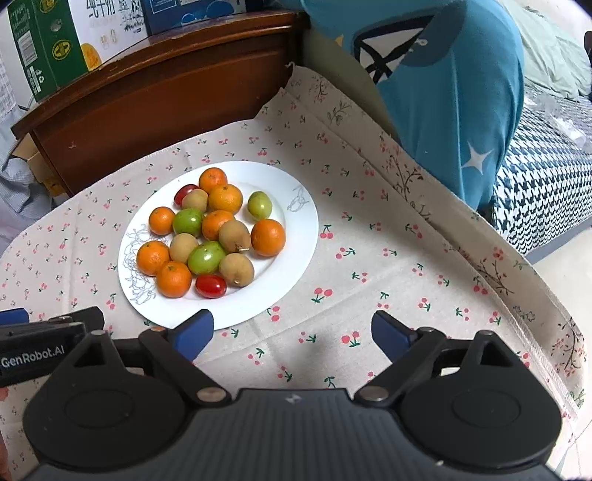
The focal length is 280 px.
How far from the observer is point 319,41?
27.5cm

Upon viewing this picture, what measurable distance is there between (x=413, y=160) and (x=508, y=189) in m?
0.124

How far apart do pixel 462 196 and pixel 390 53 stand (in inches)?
4.96

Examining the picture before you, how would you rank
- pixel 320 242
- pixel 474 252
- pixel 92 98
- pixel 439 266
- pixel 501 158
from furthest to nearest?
pixel 92 98, pixel 320 242, pixel 439 266, pixel 474 252, pixel 501 158

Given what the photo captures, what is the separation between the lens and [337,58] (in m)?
0.251

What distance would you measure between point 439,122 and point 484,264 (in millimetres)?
117

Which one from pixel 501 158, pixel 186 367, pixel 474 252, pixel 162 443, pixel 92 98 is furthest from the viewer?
pixel 92 98

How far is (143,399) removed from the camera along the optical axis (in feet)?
0.160

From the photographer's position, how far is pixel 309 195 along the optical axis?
0.957 ft

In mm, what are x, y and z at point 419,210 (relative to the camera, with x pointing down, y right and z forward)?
(-33, 108, 216)

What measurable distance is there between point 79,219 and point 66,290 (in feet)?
0.380

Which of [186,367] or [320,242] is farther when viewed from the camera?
[320,242]

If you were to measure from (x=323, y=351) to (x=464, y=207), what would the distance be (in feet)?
0.493

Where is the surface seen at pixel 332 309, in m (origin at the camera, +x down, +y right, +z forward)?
(0.047, 0.031, 0.209)

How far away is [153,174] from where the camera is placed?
1.101 feet

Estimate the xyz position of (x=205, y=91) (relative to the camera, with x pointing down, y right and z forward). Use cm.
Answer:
(-23.1, -12.7, 34.4)

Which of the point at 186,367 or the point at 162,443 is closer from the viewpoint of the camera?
the point at 162,443

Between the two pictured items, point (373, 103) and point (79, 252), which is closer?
point (373, 103)

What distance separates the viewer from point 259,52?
12.51 inches

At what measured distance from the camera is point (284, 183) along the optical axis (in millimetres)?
283

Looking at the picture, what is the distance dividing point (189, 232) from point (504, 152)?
10.96 inches

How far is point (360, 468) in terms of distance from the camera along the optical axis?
0.115 feet

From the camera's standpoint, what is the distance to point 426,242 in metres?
0.224
